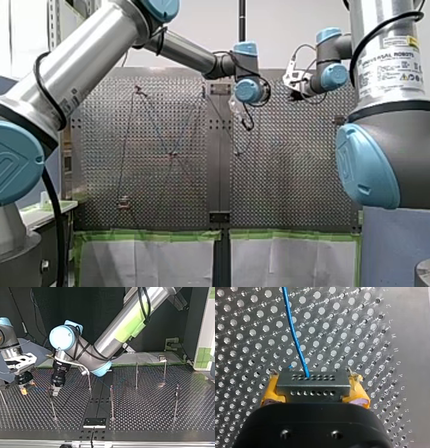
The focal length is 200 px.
The distance between the lens and the perforated tabletop at (221, 337) is 0.281 m.
The Euclidean distance from the spot at pixel (226, 435) to the grey connector at (314, 387) measures 0.294 m.
From the viewpoint of this photo, the spot at pixel (369, 394) is 0.308 m away.
The front-to-back separation from the grey connector at (314, 387) back to the spot at pixel (400, 331) is 0.155 m.
